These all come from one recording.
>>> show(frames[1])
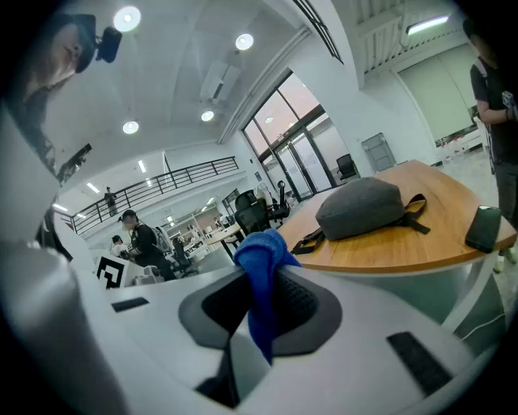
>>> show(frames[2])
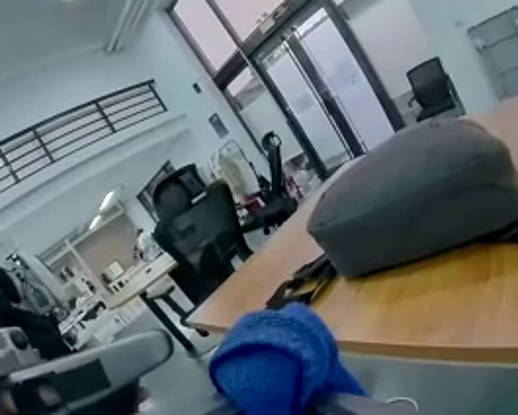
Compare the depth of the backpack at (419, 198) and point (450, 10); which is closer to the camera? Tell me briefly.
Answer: The backpack at (419, 198).
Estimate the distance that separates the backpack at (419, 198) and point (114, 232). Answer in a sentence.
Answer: That's roughly 7.07m.
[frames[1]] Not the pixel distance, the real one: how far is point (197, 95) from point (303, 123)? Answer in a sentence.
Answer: My estimate is 4.47m.
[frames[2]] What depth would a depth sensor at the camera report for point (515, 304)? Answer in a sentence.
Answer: The camera is 0.23m from point (515, 304).
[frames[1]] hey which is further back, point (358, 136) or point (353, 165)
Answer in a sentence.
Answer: My answer is point (353, 165).
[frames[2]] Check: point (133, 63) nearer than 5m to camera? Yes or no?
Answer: no
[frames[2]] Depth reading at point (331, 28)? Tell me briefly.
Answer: 4.01m.
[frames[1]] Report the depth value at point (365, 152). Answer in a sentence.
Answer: The depth is 2.58m.
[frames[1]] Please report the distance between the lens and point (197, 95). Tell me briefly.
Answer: Looks like 3.79m.
